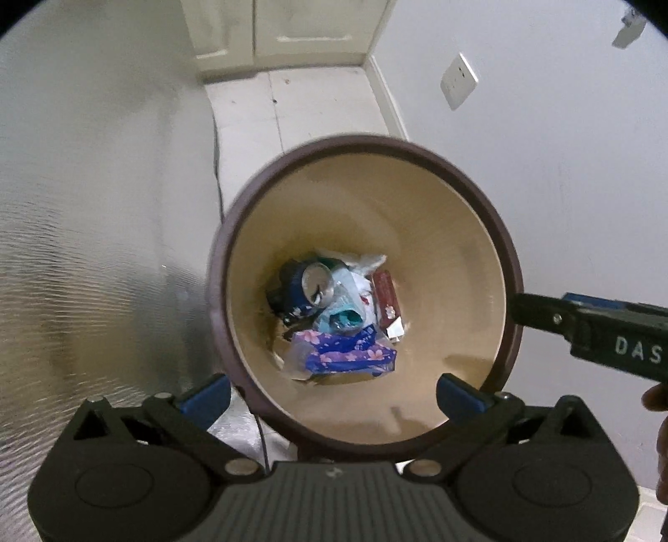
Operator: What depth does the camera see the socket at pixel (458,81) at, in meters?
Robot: Roughly 0.462 meters
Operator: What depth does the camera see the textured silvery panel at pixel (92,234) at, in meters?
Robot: Roughly 0.173 meters
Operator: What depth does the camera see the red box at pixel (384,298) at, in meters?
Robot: Roughly 0.422 meters
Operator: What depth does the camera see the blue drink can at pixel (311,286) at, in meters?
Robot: Roughly 0.375 meters
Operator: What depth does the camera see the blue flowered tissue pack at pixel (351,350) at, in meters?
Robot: Roughly 0.359 meters
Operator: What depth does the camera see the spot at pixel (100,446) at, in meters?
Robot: Roughly 0.055 meters
